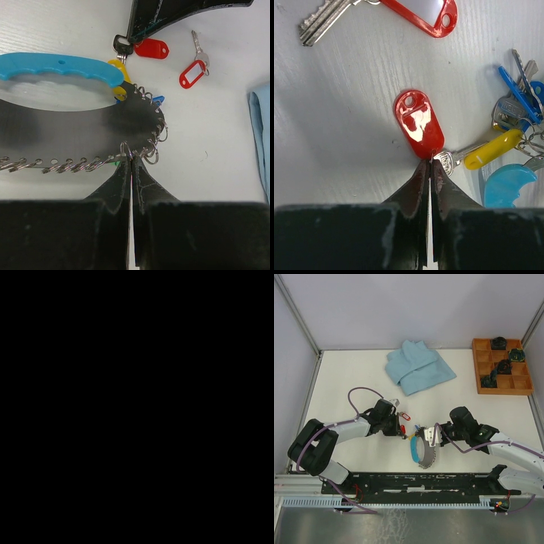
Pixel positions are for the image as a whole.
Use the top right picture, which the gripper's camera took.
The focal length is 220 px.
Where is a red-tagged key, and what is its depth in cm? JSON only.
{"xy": [418, 121], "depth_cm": 13.1}
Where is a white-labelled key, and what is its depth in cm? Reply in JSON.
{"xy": [418, 8], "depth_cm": 10.8}
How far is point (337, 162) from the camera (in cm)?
12.0
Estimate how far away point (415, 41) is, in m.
0.115
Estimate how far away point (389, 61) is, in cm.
11.2
